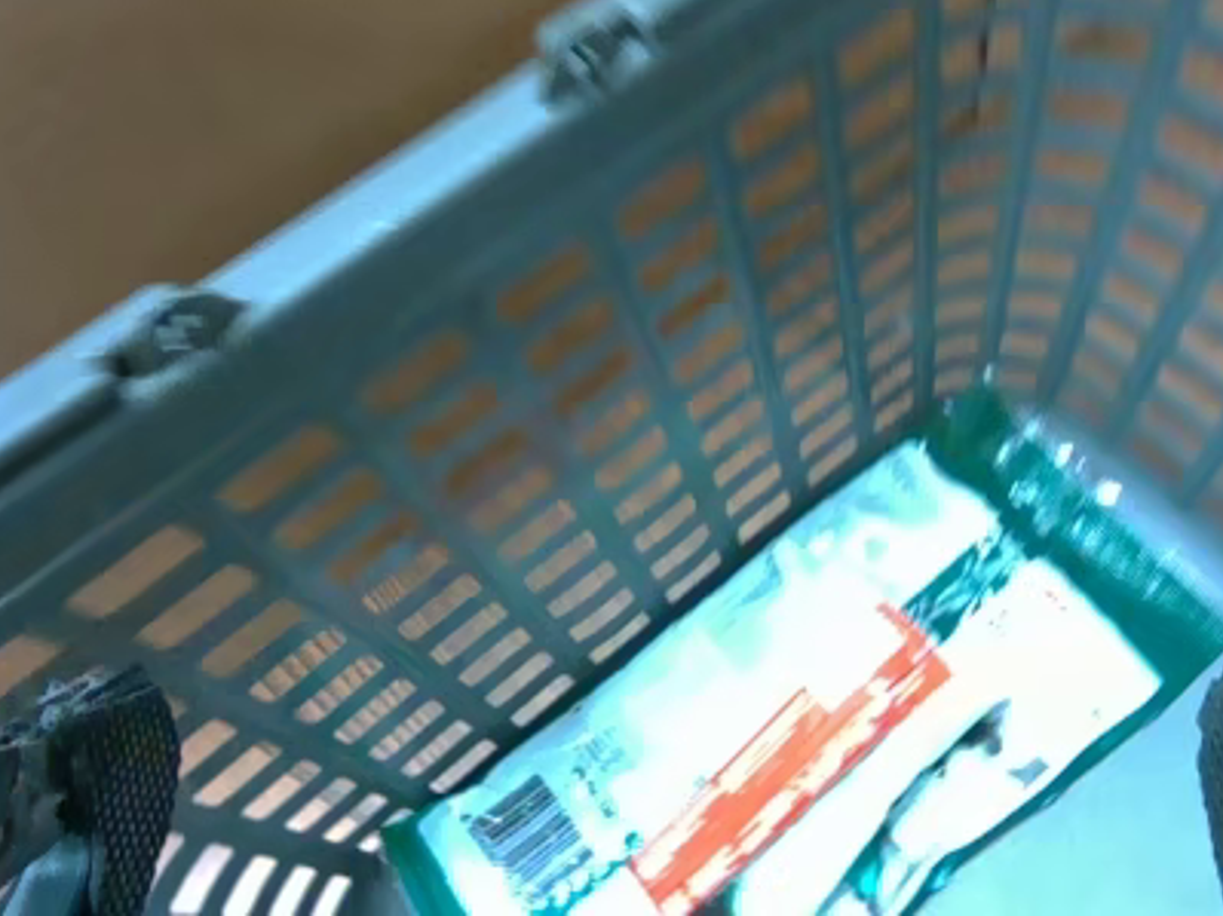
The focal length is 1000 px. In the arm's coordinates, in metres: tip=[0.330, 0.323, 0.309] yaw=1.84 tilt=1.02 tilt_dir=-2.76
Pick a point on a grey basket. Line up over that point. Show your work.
Grey basket: at (1132, 114)
Spot straight below the gripper: (833, 906)
Gap right in the picture ≈ 0.106 m
Gap up in the picture ≈ 0.191 m
Picture right, in the arm's axes = (cos(yaw), sin(yaw)) = (cos(1.84), sin(1.84)) = (-0.266, 0.964)
Picture up, in the arm's axes = (-sin(yaw), cos(yaw)) = (-0.964, -0.266)
Move = gap right * picture right + gap up * picture up = 0.106 * (-0.266, 0.964) + 0.191 * (-0.964, -0.266) = (-0.212, 0.051) m
Goal = tip + move = (0.330, 0.323) + (-0.212, 0.051) = (0.118, 0.374) m
Length of the move = sqrt((-0.212)^2 + 0.051^2) = 0.218 m
Lined up already (within 0.02 m)? 0.218 >= 0.02, so no
